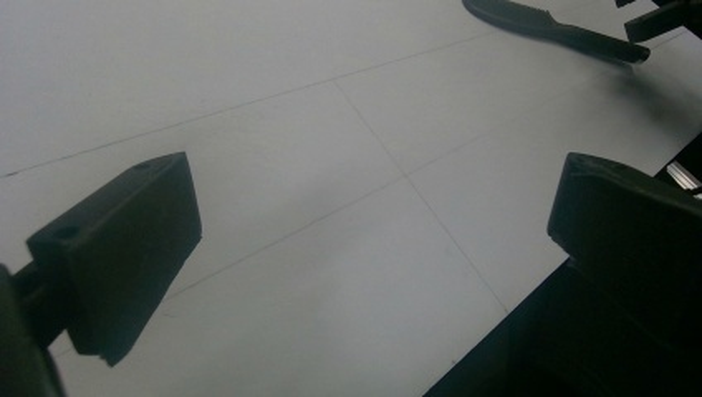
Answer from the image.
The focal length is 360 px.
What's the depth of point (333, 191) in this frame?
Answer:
22.3 cm
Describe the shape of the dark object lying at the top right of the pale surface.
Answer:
long, narrow and slightly curved
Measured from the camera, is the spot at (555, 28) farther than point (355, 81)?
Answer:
yes
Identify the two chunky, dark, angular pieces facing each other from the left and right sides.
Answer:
gripper fingers
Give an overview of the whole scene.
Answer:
A pale surface crossed by thin straight lines fills most of the view, with two dark jaws reaching in from the left and right. A slim dark item rests near the top right, and the lower right corner is very dark.
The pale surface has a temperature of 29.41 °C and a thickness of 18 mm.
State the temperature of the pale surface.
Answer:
The pale surface has a temperature of 29.41 °C.
